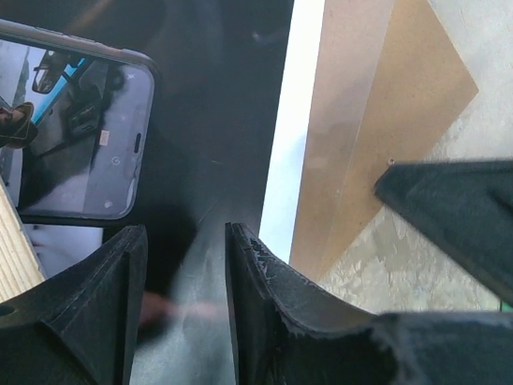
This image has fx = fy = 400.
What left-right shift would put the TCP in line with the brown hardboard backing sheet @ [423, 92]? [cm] right: 13.1 cm
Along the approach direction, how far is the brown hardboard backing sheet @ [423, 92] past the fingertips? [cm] ~10.2 cm
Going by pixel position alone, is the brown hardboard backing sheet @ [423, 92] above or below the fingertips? above
